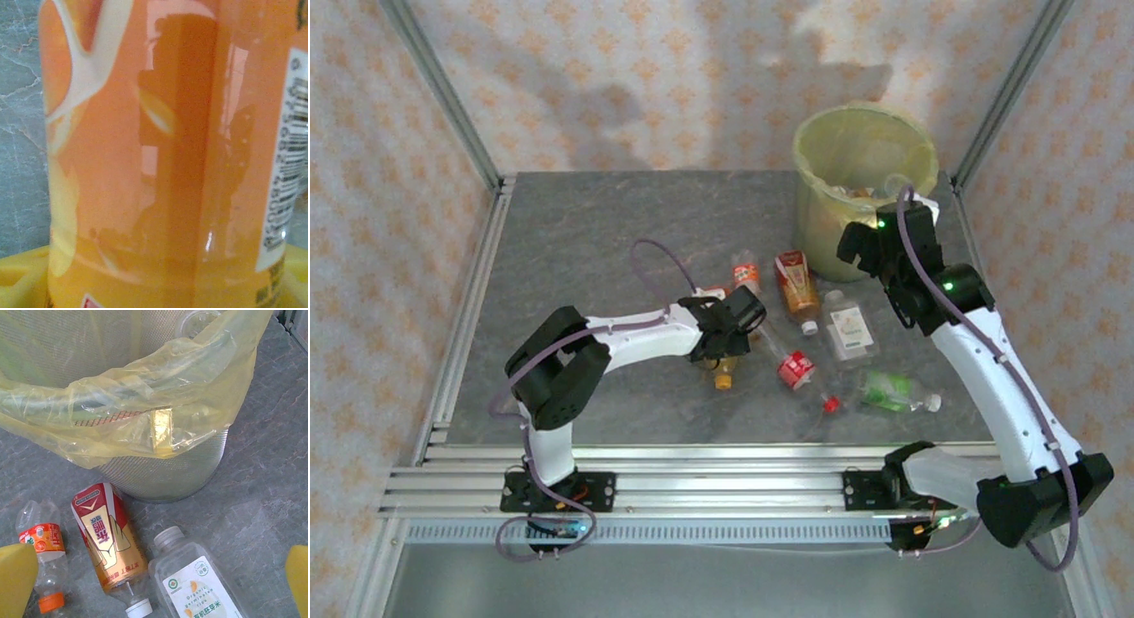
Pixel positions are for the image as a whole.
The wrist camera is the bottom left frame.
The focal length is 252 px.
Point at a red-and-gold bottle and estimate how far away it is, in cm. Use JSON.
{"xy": [107, 544], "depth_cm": 31.9}
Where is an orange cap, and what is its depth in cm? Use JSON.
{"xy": [51, 602], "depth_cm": 32.9}
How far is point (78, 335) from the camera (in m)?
0.334
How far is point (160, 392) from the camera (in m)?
0.131
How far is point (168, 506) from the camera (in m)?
0.392
